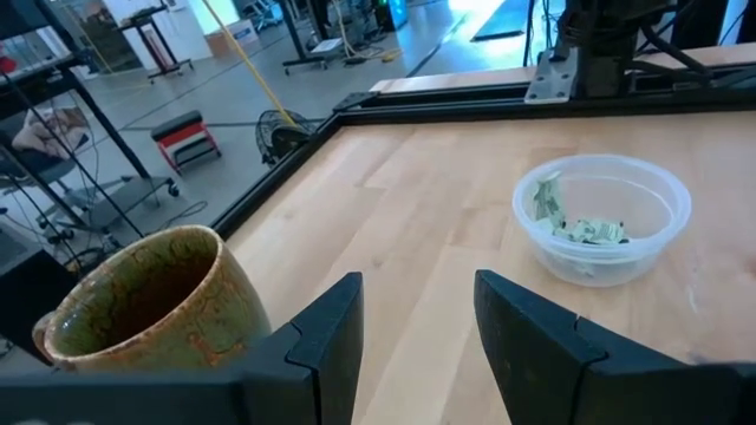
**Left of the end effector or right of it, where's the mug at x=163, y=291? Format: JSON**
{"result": "left"}

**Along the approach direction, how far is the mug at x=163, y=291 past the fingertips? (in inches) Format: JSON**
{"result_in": 5.4}

